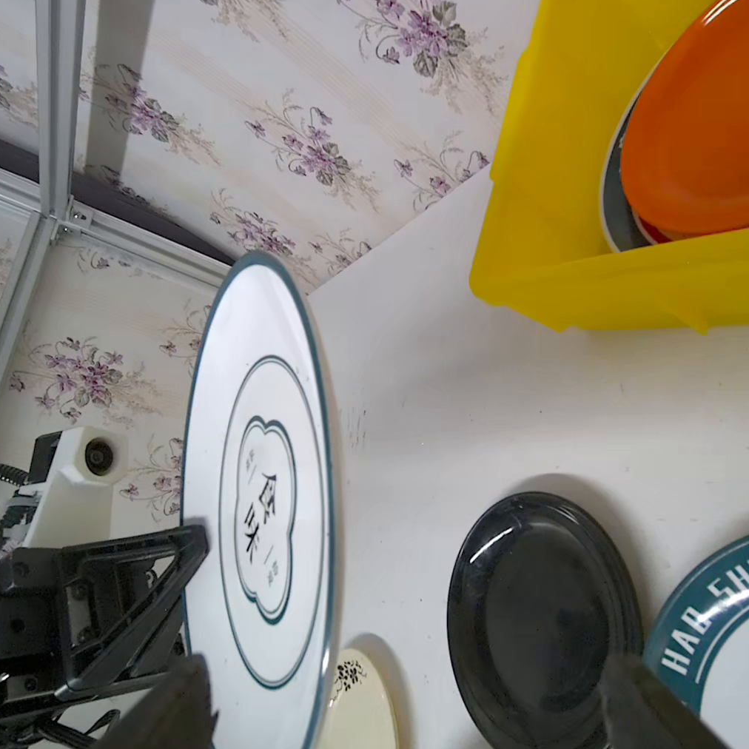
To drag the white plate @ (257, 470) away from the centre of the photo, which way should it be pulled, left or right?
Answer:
left
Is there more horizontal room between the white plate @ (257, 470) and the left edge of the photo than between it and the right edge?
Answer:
no
